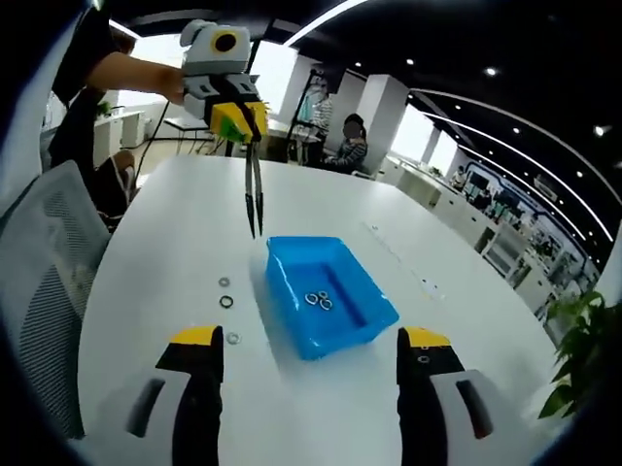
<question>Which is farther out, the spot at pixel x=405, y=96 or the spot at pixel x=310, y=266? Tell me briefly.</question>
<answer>The spot at pixel x=405, y=96, I'd say.</answer>
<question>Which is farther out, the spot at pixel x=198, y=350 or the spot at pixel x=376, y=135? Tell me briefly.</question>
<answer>The spot at pixel x=376, y=135, I'd say.</answer>
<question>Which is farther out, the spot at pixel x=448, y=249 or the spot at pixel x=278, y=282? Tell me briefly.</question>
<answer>The spot at pixel x=448, y=249, I'd say.</answer>
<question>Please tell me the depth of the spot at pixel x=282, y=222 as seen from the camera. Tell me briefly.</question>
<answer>I'd say 0.424 m.</answer>
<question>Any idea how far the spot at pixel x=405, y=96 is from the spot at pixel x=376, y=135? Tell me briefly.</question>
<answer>Approximately 1.273 m.</answer>
